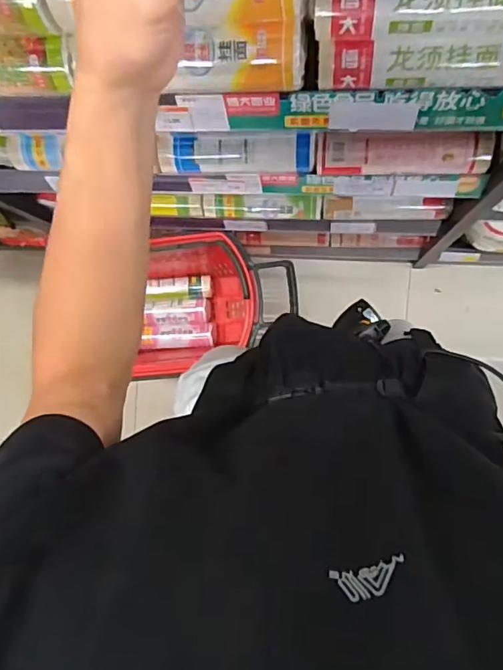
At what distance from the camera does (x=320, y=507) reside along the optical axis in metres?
0.268

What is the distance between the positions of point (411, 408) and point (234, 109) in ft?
1.268

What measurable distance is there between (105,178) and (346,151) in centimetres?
50.4

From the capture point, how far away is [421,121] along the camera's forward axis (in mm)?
565

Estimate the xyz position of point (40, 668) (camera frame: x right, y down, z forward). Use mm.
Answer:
(-82, 130, 188)

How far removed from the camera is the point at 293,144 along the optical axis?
0.758 m

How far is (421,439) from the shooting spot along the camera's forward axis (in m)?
0.339

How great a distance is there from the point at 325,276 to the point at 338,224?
0.377 meters

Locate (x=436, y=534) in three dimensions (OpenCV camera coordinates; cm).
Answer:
(9.0, 9.7, 23.8)

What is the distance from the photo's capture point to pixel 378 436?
34.0 centimetres

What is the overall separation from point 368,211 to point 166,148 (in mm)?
427

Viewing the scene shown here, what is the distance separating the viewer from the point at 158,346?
55.46 inches

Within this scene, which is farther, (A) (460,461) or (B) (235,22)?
(B) (235,22)

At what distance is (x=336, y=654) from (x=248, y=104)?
537 millimetres

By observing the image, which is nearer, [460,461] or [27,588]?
[27,588]

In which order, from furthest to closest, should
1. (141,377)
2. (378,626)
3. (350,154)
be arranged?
(141,377) > (350,154) > (378,626)

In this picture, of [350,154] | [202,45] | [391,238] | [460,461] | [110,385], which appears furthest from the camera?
[391,238]

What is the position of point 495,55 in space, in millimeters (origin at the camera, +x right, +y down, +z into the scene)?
(232, -264, 490)

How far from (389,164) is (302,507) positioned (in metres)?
0.613

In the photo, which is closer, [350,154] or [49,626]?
[49,626]

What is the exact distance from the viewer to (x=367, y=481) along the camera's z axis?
0.284 metres

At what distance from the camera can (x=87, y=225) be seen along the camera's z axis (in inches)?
13.37

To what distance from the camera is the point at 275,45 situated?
0.503 metres
